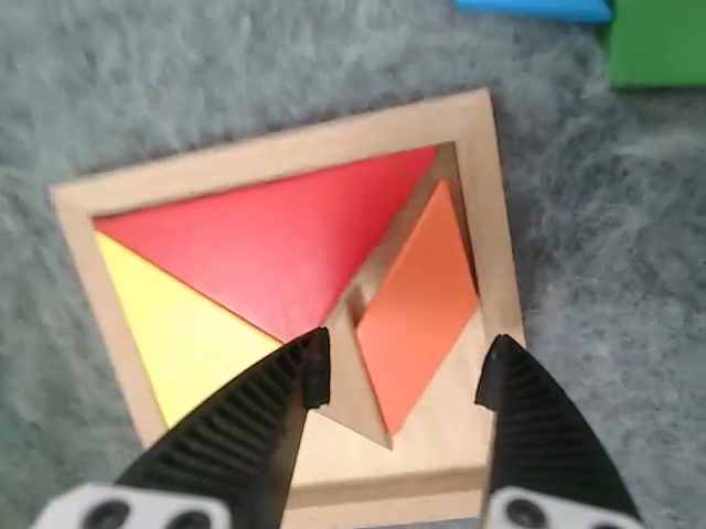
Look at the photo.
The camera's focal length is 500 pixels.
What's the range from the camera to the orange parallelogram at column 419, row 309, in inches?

5 inches

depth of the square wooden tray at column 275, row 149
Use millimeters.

129 millimeters

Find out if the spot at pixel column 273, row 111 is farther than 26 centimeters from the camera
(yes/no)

no

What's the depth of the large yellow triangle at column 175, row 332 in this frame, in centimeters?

15 centimeters

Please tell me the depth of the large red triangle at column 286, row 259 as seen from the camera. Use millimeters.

136 millimeters

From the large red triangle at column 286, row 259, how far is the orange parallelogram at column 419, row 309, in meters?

0.04 meters

